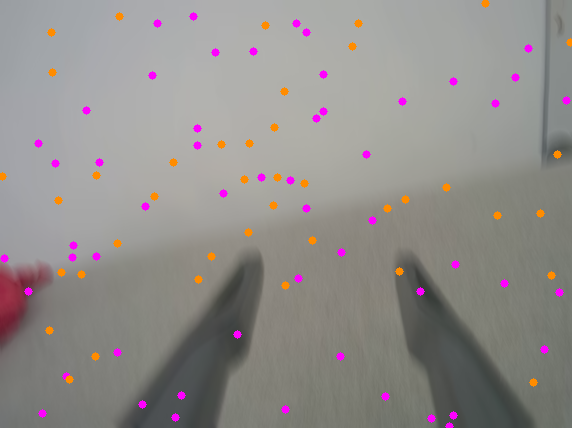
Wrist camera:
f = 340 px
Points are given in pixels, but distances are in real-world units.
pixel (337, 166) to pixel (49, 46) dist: 48 centimetres
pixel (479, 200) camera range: 29 centimetres
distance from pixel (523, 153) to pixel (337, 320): 44 centimetres
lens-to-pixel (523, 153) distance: 48 centimetres
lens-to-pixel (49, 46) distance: 53 centimetres
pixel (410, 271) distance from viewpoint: 10 centimetres
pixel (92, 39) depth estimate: 52 centimetres
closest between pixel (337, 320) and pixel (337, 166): pixel (337, 320)
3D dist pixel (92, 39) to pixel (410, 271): 60 centimetres
